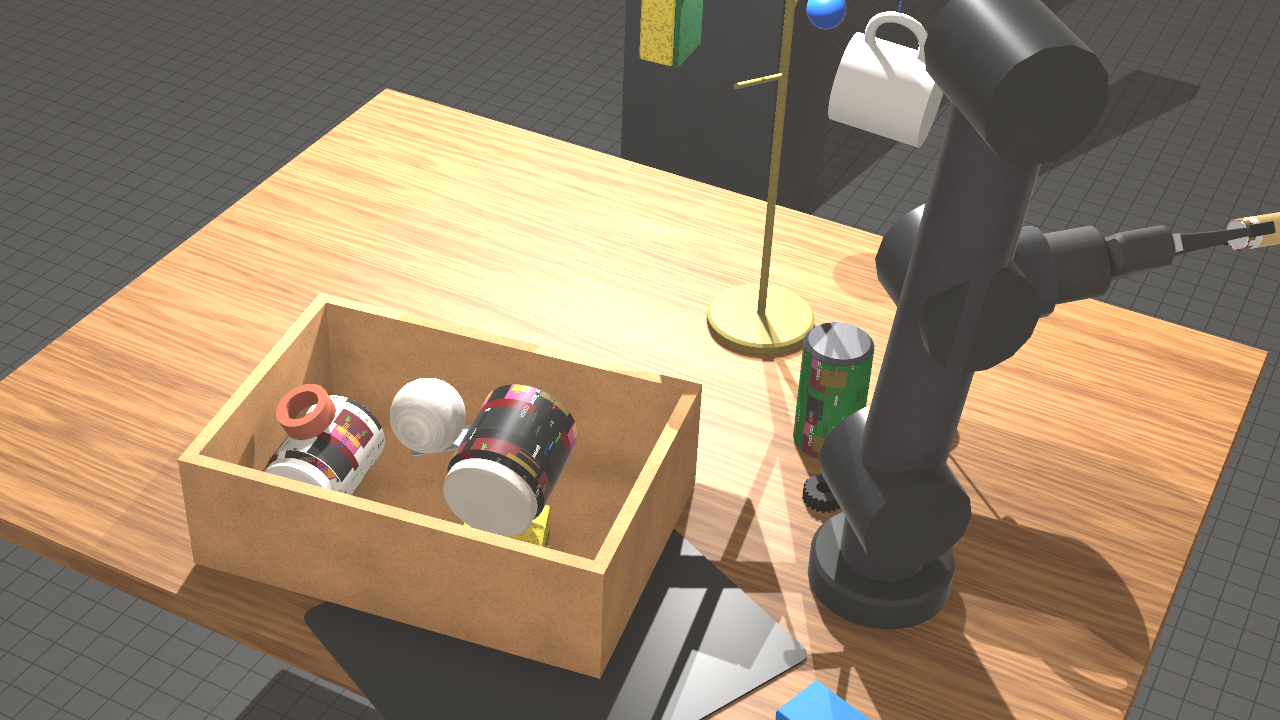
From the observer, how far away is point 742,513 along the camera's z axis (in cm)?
167.0

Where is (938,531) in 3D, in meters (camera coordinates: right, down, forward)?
(0.249, 0.143, 1.509)

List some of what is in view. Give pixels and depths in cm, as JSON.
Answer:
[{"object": "mug", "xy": [886, 85], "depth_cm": 164.8}, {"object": "ball", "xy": [427, 415], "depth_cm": 156.7}]

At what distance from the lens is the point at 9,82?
3865mm

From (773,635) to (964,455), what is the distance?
318 millimetres

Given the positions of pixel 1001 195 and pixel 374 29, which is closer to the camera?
pixel 1001 195

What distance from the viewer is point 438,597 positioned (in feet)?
4.94

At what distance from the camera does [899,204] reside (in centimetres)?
360.6

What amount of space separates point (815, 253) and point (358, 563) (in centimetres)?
72.1

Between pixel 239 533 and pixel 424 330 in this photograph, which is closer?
pixel 239 533

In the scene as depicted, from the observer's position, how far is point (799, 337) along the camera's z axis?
1867 millimetres

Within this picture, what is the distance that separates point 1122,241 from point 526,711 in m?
0.60

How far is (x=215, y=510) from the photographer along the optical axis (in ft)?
5.04

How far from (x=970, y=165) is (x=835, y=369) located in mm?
378

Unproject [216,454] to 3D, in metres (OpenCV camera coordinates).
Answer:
(-0.364, 0.081, 1.555)

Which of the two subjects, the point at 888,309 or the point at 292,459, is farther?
the point at 888,309

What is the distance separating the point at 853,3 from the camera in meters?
4.31

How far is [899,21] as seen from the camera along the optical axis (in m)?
1.64
